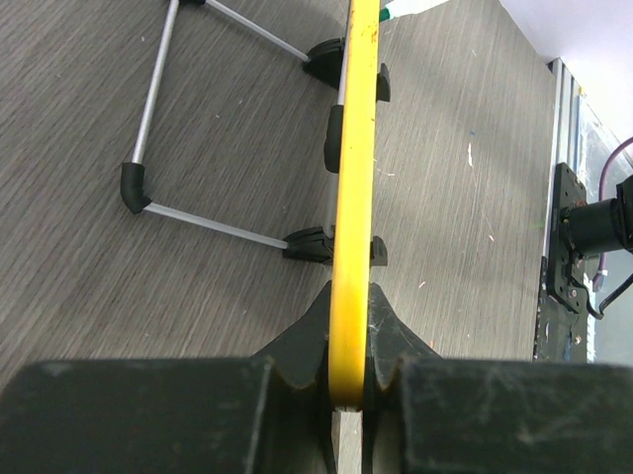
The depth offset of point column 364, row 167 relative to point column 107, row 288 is -14.3 cm.
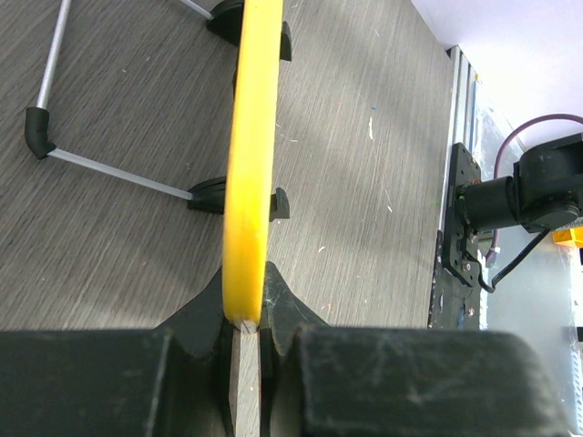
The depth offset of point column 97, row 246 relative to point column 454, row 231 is -29.7 cm.
